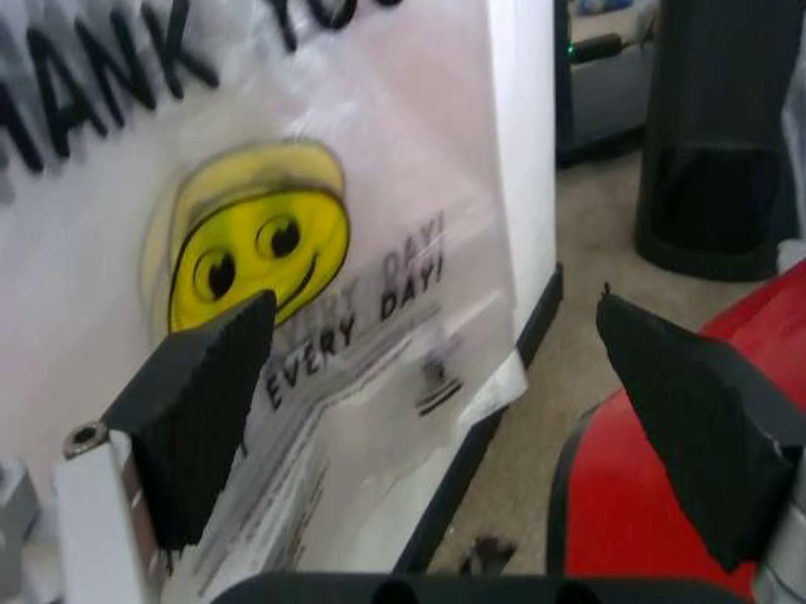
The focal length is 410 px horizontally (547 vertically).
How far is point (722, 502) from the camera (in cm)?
8.2
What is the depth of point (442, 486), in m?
0.47
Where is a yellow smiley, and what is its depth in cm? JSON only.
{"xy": [258, 220], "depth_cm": 20.7}
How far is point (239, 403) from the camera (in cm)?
10.3
